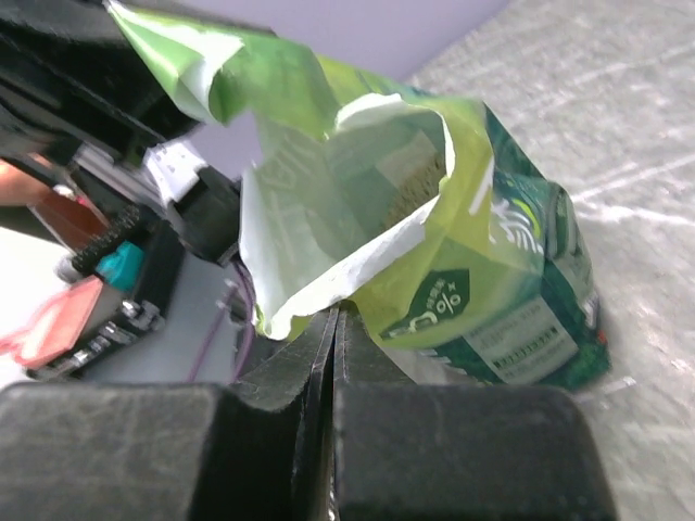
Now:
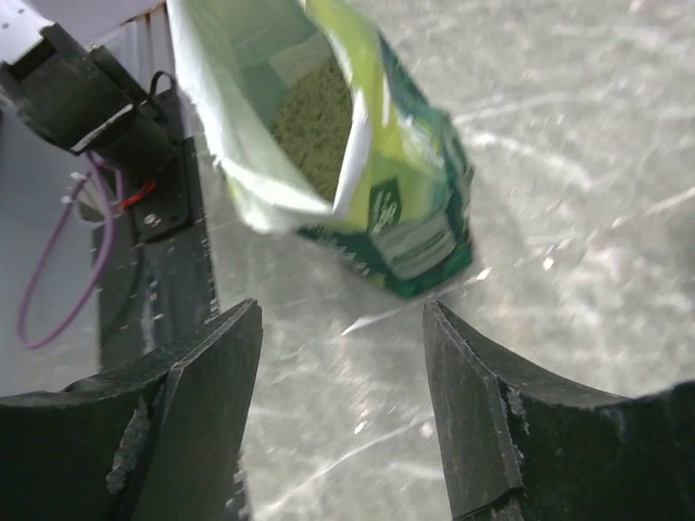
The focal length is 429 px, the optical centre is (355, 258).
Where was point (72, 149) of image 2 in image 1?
[218, 262]
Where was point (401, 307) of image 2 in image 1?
hidden
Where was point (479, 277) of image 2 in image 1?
[623, 384]
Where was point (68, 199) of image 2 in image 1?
[223, 304]
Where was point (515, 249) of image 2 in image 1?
[671, 346]
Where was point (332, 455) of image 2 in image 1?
out of view
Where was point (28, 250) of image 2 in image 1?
[192, 349]
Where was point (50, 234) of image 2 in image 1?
[208, 336]
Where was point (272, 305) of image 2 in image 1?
hidden
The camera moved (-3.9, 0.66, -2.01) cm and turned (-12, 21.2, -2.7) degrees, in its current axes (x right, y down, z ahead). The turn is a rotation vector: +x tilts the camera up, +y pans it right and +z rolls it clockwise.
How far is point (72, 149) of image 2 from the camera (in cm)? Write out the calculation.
Same point in image 1: (218, 262)
Lens distortion: small
Corrected for the turn = (218, 262) rotated by (12, -21.2, 2.7) degrees = (4, 148)
Parallax in x = 4 - 72 = -68 px
Pixels from centre = 4 - 355 = -351 px
Depth = (focal length · move right - pixels from centre · move ahead) / parallax = (429 · (-3.9) - (-351) · (-2.01)) / (-68) = (-1673.1 - 705.51) / (-68) = -2378.61 / (-68) = 35.0 cm
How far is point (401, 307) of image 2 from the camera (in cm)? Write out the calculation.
Same point in image 1: hidden, so can't triangulate
Depth ≈ 31.8 cm
